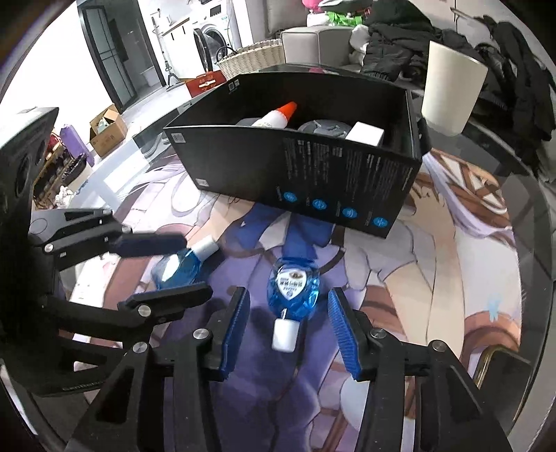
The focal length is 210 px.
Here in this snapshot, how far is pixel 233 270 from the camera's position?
5.72 inches

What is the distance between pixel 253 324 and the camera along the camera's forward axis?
0.411ft

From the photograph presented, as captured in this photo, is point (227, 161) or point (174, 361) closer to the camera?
point (174, 361)

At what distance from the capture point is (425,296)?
120 mm

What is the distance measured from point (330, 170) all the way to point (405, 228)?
0.080m

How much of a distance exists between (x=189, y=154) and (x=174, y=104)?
6.931 ft

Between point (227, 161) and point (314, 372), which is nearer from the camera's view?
point (314, 372)

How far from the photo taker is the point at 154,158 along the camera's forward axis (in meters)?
0.247

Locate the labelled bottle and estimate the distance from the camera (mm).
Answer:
(294, 289), 117 mm

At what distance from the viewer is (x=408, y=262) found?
0.437 feet

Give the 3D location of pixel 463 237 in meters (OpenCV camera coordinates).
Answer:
(0.149, -0.003, 0.135)

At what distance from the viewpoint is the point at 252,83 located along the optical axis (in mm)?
182

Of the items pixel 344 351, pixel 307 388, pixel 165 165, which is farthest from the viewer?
pixel 165 165

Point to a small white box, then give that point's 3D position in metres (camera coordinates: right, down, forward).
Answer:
(365, 133), at (0.057, -0.079, 0.136)

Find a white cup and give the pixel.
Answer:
(452, 93)

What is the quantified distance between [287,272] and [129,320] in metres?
0.092

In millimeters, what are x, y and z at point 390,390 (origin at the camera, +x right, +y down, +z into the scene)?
(31, 45, 47)

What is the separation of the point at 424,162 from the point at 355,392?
0.718 ft

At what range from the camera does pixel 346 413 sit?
0.091m

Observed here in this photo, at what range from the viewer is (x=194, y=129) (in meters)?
0.120

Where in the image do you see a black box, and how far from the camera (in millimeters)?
(313, 173), 119 millimeters
